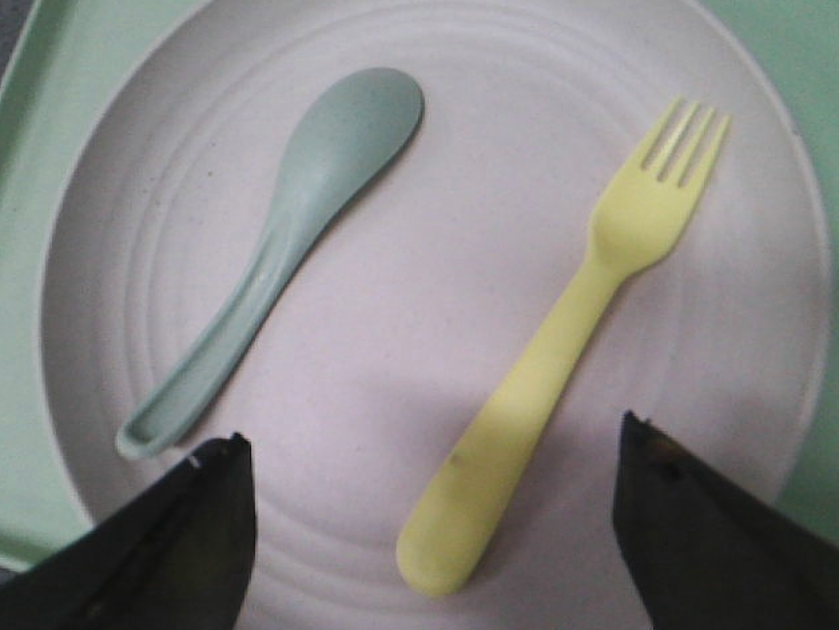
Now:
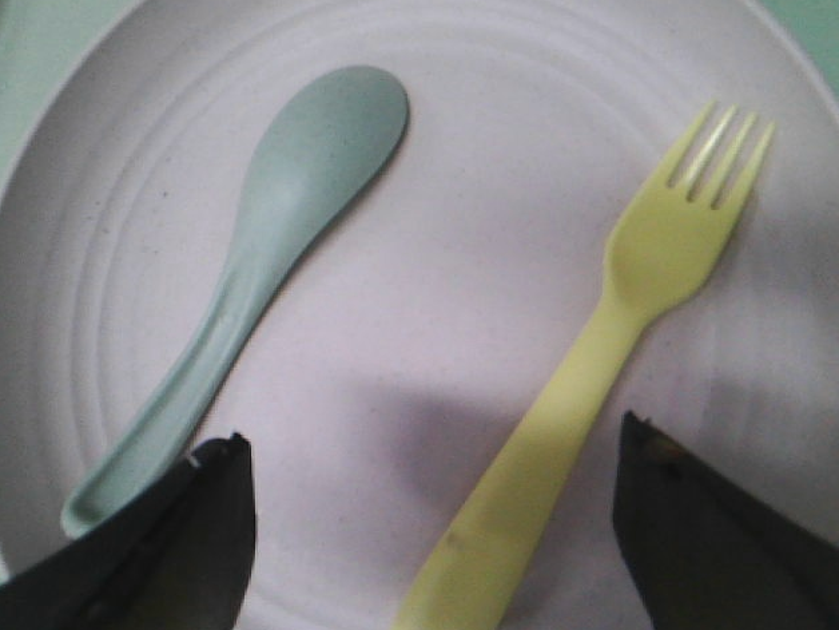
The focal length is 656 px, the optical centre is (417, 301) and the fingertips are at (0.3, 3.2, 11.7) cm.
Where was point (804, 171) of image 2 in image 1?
[754, 157]
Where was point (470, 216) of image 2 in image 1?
[475, 192]
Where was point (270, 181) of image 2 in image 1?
[304, 158]
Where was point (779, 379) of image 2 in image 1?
[725, 345]
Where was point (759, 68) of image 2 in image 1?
[717, 71]
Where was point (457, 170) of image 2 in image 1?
[464, 154]
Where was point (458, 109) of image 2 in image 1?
[466, 104]
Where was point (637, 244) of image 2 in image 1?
[616, 214]
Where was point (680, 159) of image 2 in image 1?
[652, 146]
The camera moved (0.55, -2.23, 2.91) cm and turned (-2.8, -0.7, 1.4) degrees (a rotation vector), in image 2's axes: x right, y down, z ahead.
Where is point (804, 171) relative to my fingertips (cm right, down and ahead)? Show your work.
Match in image 1: (754, 157)
Lens distortion: small
Without the rotation = (754, 157) rotated by (2.8, 0.7, -1.4) degrees = (764, 113)
Parallax in y = 113 - 171 = -58 px
Pixels from centre = 113 - 301 = -188 px
Depth = (focal length · move down - pixels from centre · move ahead) / parallax = (656 · (-2.23) - (-188) · 2.91) / (-58) = (-1462.88 - (-547.08)) / (-58) = -915.8 / (-58) = 15.8 cm
Right of the camera = (x - centre x) · depth / focal length = (804 - 417) · 15.8 / 656 = 9.3 cm
Down from the camera = (y - centre y) · depth / focal length = (171 - 301) · 15.8 / 656 = -3.1 cm
Offset = (right, down, depth) - fingertips = (9.3, -3.1, 15.8) - (0.3, 3.2, 11.7) = (9.0, -6.3, 4.1) cm
Between the fingers? no
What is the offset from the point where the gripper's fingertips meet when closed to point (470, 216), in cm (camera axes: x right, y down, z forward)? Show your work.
Match in image 1: (475, 192)
Lens distortion: small
Without the rotation = (475, 192) rotated by (2.8, 0.7, -1.4) degrees = (481, 157)
Parallax in y = 157 - 216 = -59 px
Pixels from centre = 157 - 301 = -144 px
Depth = (focal length · move down - pixels from centre · move ahead) / parallax = (656 · (-2.23) - (-144) · 2.91) / (-59) = (-1462.88 - (-419.04)) / (-59) = -1043.84 / (-59) = 17.7 cm
Right of the camera = (x - centre x) · depth / focal length = (470 - 417) · 17.7 / 656 = 1.4 cm
Down from the camera = (y - centre y) · depth / focal length = (216 - 301) · 17.7 / 656 = -2.3 cm
Offset = (right, down, depth) - fingertips = (1.4, -2.3, 17.7) - (0.3, 3.2, 11.7) = (1.1, -5.5, 6.0) cm
Between the fingers? no
